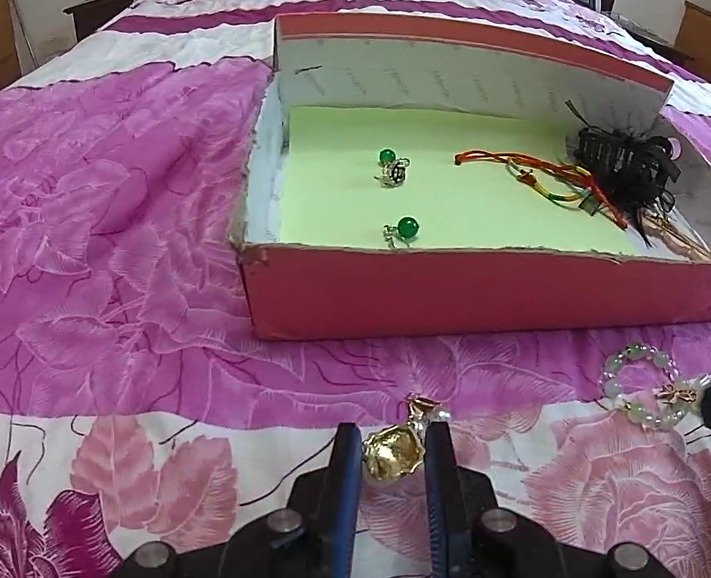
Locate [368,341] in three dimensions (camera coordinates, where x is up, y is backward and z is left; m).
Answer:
(-0.020, -0.161, -0.005)

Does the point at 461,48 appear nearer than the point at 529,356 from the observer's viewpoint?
No

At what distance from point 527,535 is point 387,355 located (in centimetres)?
9.8

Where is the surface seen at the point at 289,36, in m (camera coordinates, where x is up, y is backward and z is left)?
(0.143, -0.213, 0.039)

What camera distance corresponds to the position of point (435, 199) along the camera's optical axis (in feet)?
0.74

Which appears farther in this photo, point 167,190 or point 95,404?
point 167,190

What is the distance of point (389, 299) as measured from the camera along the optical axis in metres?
0.14

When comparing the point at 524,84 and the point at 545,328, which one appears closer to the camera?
the point at 545,328

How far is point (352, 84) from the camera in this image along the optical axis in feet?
0.80

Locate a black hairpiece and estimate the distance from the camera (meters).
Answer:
[626, 165], 0.229 meters

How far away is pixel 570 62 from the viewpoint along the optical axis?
0.23 metres

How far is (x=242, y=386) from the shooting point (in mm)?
145

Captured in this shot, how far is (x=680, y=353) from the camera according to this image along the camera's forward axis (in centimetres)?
16.3

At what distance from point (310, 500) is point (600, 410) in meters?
0.12

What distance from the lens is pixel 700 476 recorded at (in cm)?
12.1

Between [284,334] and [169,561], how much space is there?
0.338ft

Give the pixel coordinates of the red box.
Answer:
[503,300]

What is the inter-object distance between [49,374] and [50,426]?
0.03m

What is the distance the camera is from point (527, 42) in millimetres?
218
